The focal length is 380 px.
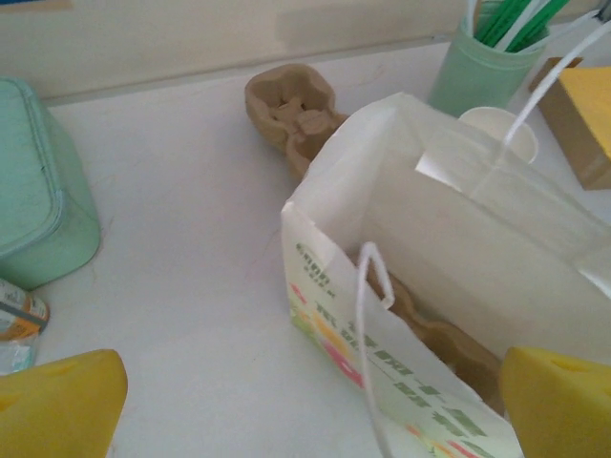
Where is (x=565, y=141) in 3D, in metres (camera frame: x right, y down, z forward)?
(0.384, -0.128, 0.549)

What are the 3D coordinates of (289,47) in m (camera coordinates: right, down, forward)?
(-0.028, -0.309, 0.638)

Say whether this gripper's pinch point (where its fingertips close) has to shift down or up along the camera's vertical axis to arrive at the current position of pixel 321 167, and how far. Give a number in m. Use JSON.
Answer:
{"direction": "up", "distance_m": 0.070}

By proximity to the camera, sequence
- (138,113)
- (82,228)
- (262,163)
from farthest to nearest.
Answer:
(138,113) → (262,163) → (82,228)

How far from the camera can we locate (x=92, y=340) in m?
0.408

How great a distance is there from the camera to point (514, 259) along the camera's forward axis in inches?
10.55

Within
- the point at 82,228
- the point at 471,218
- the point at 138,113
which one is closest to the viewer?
the point at 471,218

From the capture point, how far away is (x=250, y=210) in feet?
1.612

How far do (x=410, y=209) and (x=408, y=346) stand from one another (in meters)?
0.159

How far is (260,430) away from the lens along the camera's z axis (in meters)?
0.373

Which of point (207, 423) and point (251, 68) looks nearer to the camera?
point (207, 423)

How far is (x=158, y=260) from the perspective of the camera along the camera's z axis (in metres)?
0.454

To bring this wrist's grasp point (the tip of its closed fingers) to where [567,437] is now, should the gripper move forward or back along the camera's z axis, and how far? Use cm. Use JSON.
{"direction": "back", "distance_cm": 2.2}

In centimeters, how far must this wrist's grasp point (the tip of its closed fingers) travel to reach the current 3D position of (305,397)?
32.7

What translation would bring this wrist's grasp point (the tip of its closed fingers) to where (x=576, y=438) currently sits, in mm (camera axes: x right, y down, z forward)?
(49, 4, -24)

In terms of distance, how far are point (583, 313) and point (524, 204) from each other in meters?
0.093

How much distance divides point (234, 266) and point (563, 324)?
1.086ft

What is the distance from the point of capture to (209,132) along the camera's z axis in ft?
1.808

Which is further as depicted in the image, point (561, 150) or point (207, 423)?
point (561, 150)

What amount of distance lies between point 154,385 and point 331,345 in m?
0.201

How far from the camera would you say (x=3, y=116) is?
0.438m

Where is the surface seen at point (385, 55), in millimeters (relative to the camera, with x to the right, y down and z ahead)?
(136, -297, 643)

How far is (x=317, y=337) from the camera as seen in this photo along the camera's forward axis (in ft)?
1.174

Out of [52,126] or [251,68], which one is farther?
[251,68]

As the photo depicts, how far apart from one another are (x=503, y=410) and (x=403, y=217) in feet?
0.658

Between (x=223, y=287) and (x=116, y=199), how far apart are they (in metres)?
0.193

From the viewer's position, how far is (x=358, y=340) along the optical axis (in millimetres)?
211
